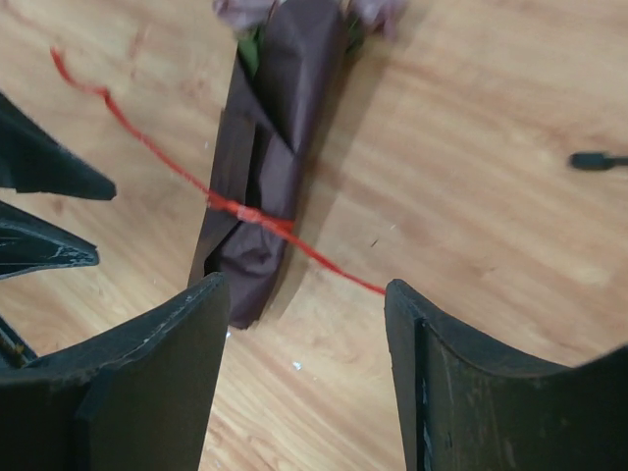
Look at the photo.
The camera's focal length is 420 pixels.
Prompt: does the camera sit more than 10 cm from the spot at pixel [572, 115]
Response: Yes.

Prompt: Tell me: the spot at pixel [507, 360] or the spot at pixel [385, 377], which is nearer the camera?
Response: spot at pixel [507, 360]

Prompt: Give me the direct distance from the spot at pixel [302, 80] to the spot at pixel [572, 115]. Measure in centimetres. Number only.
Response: 17.9

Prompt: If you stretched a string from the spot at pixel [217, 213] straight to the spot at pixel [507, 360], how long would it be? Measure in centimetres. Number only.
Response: 25.0

